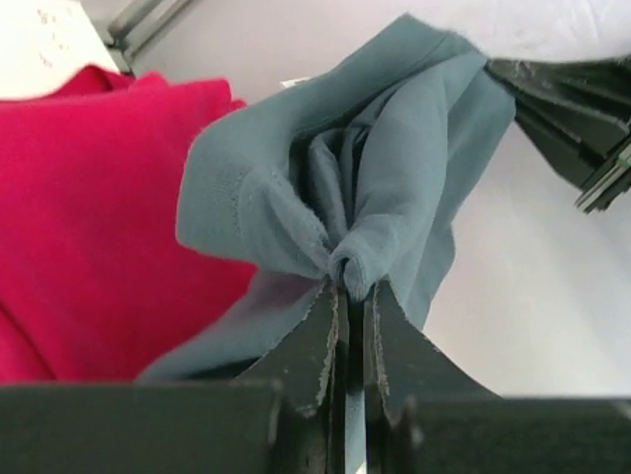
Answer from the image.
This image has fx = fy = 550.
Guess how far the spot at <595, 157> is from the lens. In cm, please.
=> 28.0 cm
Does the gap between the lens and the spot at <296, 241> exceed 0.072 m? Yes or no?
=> Yes
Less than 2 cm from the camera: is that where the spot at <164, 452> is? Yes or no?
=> No
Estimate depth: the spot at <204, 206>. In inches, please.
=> 6.6 in
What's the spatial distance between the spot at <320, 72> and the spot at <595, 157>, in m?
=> 0.259 m
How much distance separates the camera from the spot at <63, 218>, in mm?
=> 266 mm
